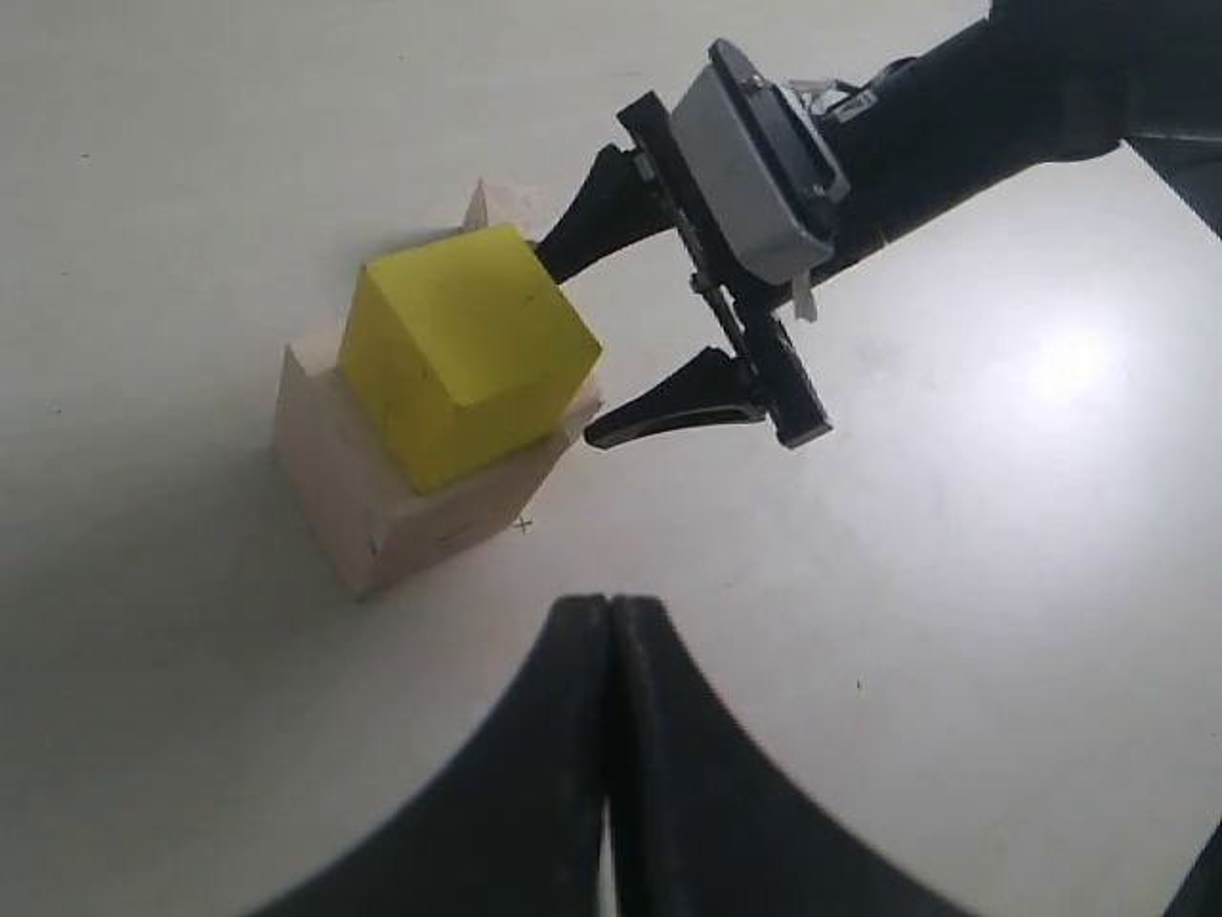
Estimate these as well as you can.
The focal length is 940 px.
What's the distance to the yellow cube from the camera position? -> 29.2 cm
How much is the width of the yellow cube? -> 7.9 cm
